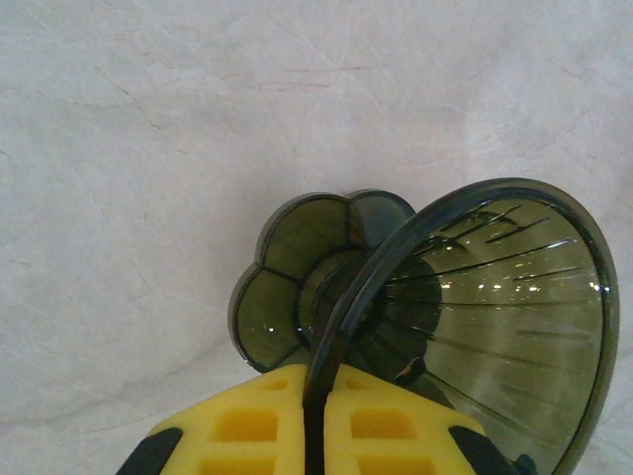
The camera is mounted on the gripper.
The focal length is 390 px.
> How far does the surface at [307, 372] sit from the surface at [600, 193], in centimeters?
18.9 cm.
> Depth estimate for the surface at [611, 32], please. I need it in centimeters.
18.3 cm.
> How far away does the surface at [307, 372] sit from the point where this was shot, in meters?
0.083 m.
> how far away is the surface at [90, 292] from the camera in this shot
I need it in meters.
0.170 m.
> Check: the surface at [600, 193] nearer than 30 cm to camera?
Yes.
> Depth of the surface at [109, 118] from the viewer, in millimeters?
163 mm.
